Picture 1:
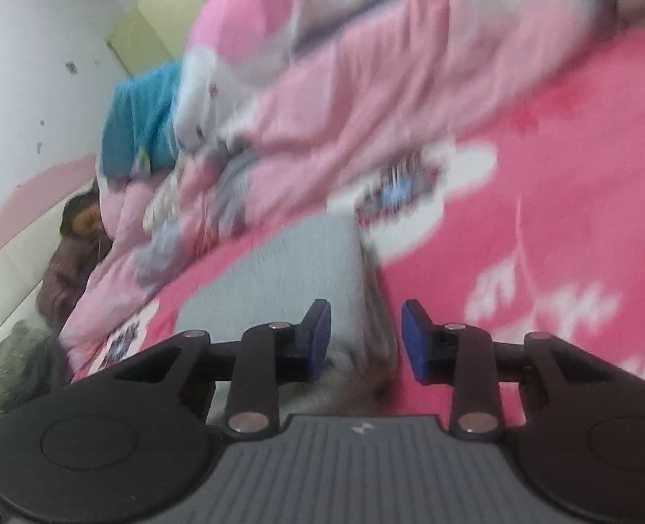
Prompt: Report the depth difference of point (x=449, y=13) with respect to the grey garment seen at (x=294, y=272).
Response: 14.6 cm

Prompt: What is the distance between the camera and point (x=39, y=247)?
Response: 120.8 cm

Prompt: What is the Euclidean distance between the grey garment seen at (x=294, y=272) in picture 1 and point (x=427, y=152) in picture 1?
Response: 27.3 cm

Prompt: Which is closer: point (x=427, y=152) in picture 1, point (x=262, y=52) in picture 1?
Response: point (x=427, y=152) in picture 1

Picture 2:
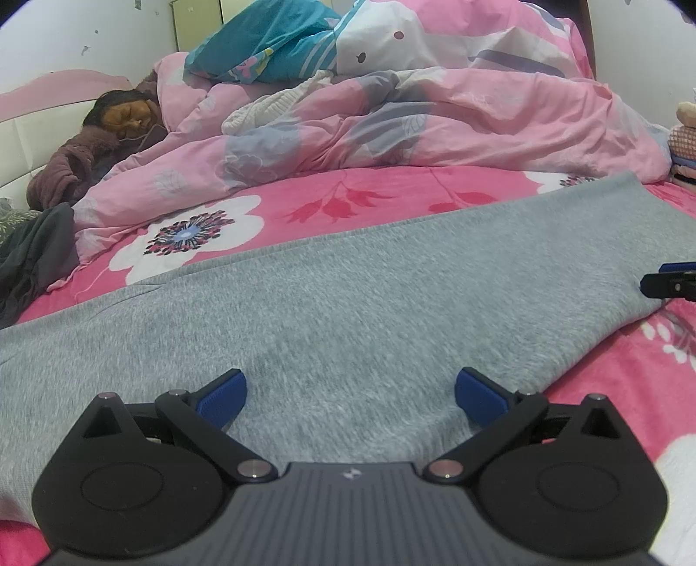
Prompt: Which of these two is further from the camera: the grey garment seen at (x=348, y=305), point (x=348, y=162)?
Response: point (x=348, y=162)

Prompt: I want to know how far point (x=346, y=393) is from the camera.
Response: 14.4 cm

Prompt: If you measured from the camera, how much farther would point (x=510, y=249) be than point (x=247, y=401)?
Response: 9.7 cm

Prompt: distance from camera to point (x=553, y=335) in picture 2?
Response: 15.0 cm

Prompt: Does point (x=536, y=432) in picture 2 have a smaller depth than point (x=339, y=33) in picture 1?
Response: yes

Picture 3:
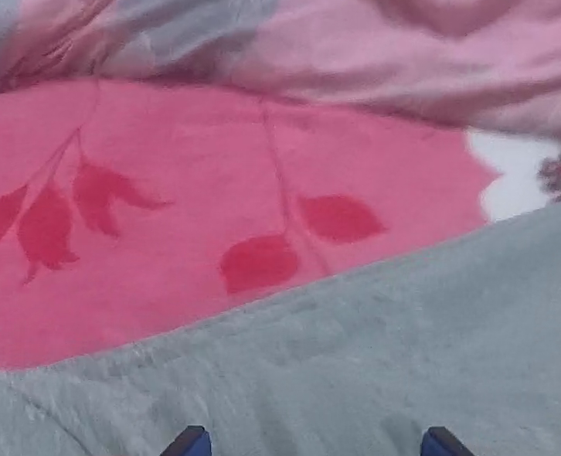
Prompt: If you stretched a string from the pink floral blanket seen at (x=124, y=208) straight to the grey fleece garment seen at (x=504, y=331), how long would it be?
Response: 22.7 cm

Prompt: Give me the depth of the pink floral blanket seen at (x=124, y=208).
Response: 34.3 cm

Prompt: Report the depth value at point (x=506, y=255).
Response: 31.0 cm

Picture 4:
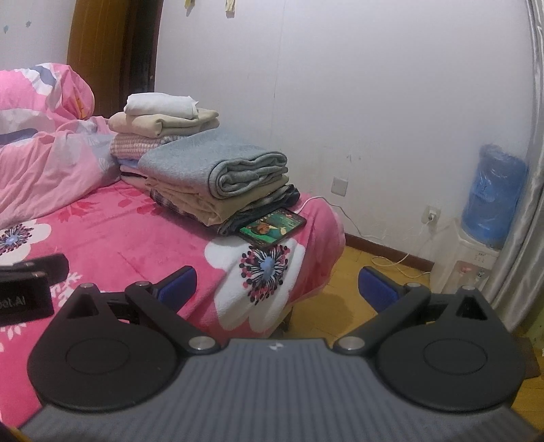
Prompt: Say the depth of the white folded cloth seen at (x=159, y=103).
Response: 55.7 cm

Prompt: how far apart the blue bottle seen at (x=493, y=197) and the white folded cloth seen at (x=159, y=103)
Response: 117.5 cm

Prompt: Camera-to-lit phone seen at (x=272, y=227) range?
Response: 52.5 cm

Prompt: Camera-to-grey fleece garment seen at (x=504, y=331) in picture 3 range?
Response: 27.0 cm

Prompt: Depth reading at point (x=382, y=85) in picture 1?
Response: 51.2 cm

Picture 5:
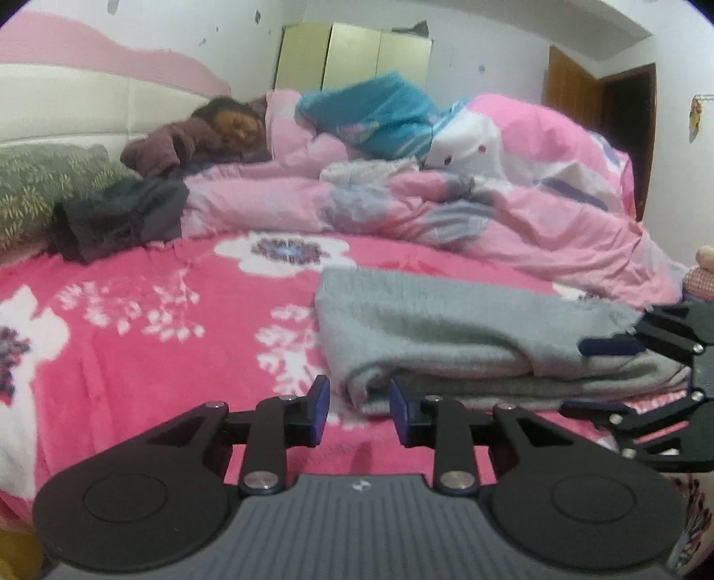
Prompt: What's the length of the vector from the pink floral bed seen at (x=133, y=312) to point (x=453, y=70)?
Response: 281.4 cm

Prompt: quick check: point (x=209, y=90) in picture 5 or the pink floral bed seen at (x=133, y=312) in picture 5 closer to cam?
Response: the pink floral bed seen at (x=133, y=312) in picture 5

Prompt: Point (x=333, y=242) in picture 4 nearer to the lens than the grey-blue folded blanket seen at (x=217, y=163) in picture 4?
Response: no

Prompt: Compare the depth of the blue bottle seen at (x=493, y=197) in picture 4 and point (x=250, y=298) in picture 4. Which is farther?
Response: the blue bottle seen at (x=493, y=197) in picture 4

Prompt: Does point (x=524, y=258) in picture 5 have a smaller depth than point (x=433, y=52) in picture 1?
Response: no

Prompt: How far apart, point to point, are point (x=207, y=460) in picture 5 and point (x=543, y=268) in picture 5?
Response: 70.3 cm

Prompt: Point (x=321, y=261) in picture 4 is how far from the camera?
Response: 61.1 cm

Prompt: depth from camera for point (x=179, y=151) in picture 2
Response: 46.2 cm

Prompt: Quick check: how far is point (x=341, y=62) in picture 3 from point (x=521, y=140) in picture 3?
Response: 15.9 cm

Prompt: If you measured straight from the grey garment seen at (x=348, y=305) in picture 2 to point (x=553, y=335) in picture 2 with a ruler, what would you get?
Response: 12.2 cm

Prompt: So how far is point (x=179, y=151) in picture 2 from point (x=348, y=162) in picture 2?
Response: 30.5 cm

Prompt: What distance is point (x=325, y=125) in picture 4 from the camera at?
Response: 128.4 cm

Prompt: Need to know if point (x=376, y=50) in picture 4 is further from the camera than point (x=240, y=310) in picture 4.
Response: yes

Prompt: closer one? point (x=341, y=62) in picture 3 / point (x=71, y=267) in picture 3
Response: point (x=71, y=267) in picture 3

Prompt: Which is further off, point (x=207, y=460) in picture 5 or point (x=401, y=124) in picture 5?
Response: point (x=401, y=124) in picture 5

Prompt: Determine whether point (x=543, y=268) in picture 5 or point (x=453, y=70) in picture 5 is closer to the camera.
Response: point (x=543, y=268) in picture 5

